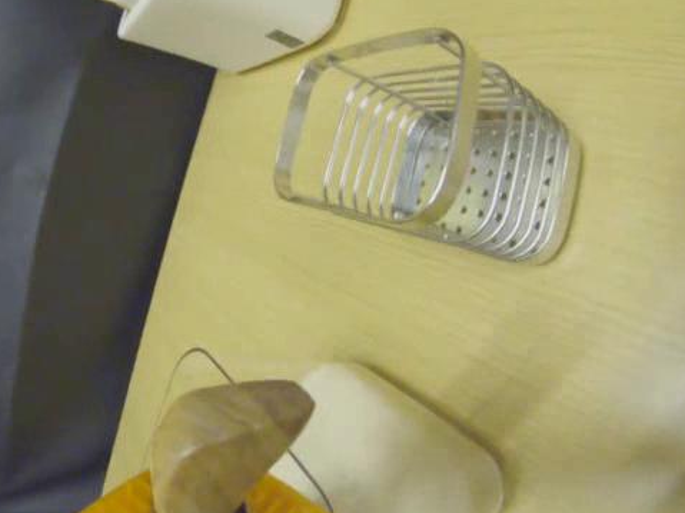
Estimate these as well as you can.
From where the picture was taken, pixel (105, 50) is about 0.43 metres away.
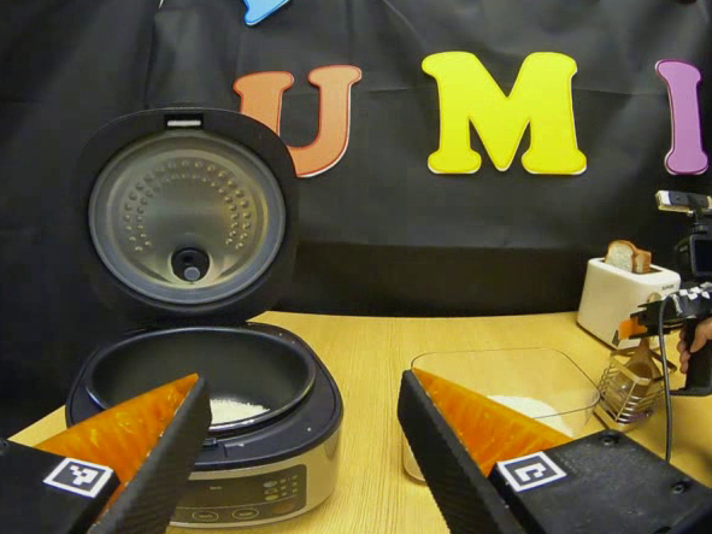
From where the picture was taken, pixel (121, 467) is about 0.08 metres away.
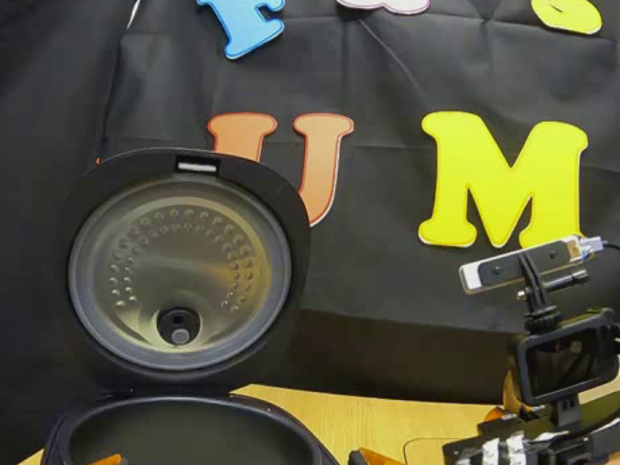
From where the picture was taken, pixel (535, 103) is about 0.74 metres away.
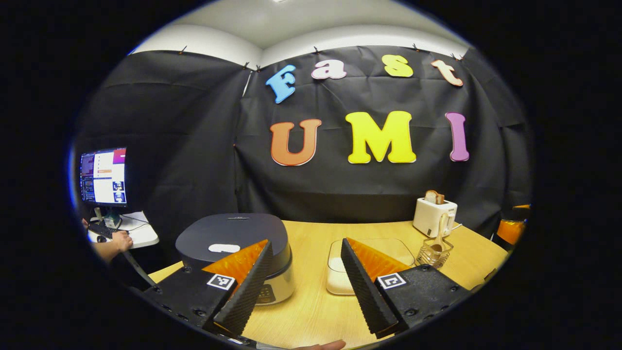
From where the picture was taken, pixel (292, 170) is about 0.81 metres away.
